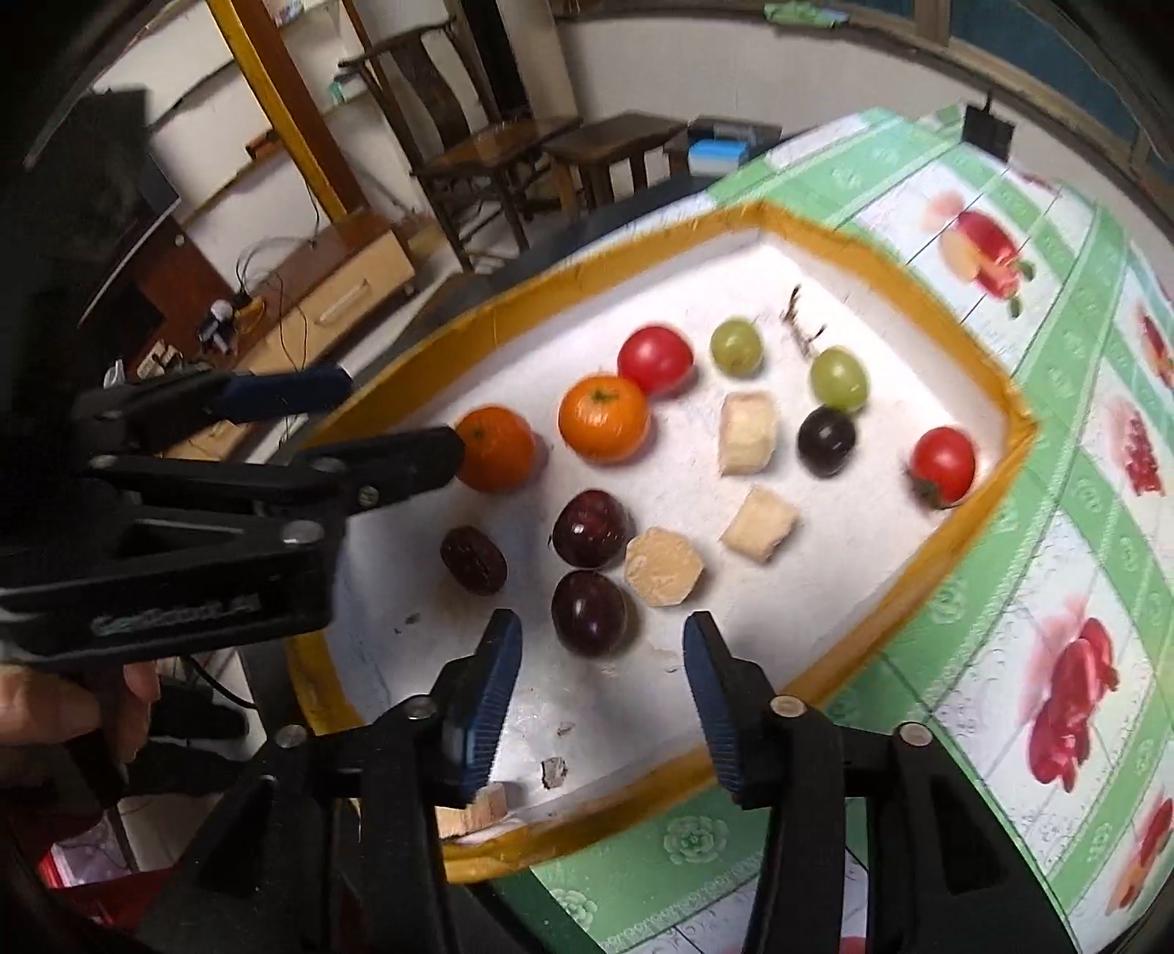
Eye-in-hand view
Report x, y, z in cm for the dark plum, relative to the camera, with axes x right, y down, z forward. (-0.3, 3.4, 14.0)
